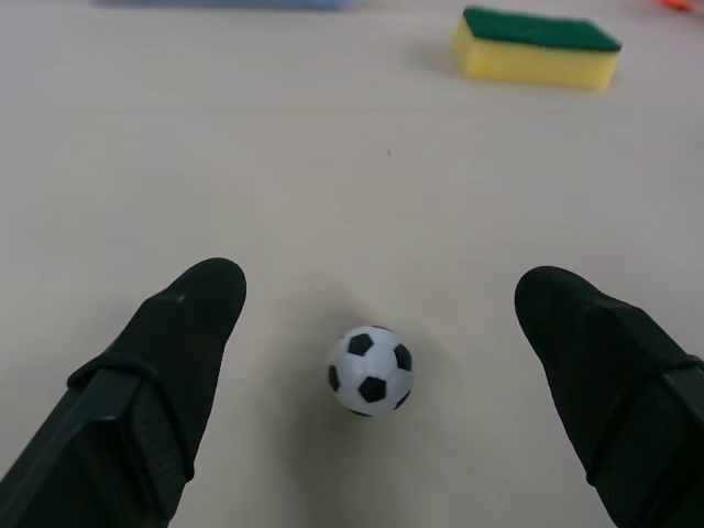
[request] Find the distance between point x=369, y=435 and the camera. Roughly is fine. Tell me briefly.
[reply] Point x=369, y=435 has a depth from the camera of 0.11 m.
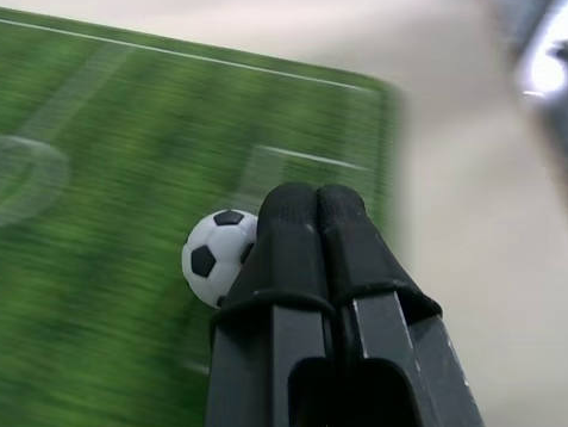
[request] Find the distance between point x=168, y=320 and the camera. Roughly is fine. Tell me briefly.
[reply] Point x=168, y=320 has a depth from the camera of 0.11 m.
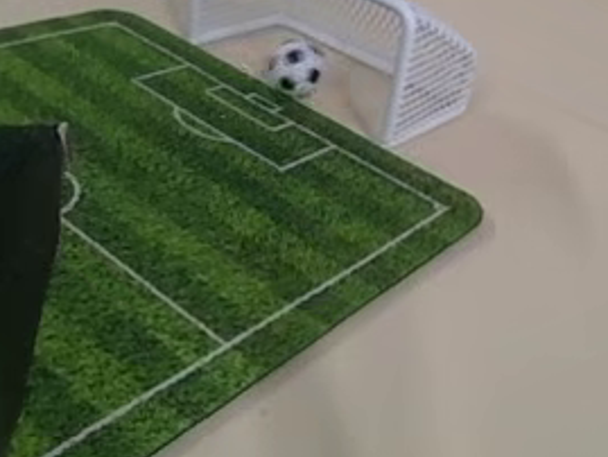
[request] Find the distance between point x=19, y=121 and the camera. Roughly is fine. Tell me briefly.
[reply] Point x=19, y=121 has a depth from the camera of 0.29 m.
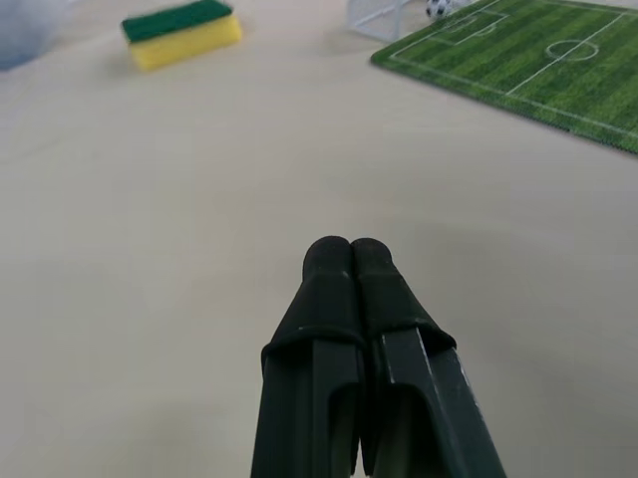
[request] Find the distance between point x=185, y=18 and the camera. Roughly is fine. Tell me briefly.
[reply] Point x=185, y=18 has a depth from the camera of 0.38 m.
